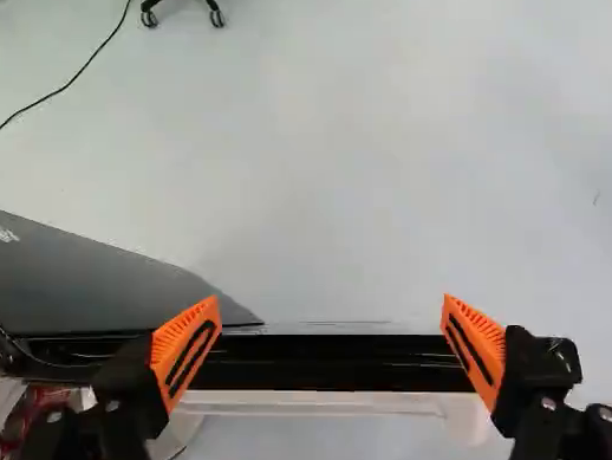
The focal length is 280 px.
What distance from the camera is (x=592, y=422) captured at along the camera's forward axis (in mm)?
87

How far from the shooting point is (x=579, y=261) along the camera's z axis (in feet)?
3.010

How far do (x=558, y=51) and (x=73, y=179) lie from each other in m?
2.253

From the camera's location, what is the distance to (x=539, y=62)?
1.182 meters

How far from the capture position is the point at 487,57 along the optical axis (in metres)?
1.224

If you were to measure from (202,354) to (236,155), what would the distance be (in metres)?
1.180

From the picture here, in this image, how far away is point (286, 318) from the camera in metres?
1.009

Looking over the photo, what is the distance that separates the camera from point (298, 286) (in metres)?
1.034

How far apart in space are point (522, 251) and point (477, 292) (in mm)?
233

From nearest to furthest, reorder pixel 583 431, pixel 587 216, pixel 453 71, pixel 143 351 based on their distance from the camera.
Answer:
pixel 583 431 < pixel 143 351 < pixel 587 216 < pixel 453 71

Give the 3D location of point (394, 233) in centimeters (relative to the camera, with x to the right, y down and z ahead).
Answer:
(33.5, 1.4, 104.4)

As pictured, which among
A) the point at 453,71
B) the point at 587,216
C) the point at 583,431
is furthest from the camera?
the point at 453,71

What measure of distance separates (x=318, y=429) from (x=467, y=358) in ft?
3.059

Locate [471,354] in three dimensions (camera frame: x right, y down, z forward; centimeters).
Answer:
(8.4, 6.3, 13.4)

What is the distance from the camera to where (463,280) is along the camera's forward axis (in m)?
0.954

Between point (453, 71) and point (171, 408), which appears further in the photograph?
point (453, 71)

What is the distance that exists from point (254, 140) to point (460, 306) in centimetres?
123.2

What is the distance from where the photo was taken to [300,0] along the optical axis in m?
1.476

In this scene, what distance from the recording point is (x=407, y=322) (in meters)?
0.939

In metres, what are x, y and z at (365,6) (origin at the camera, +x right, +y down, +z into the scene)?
(0.299, -1.106, 1.407)

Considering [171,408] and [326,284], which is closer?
[171,408]

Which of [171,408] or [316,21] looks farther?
[316,21]

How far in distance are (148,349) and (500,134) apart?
1.382m
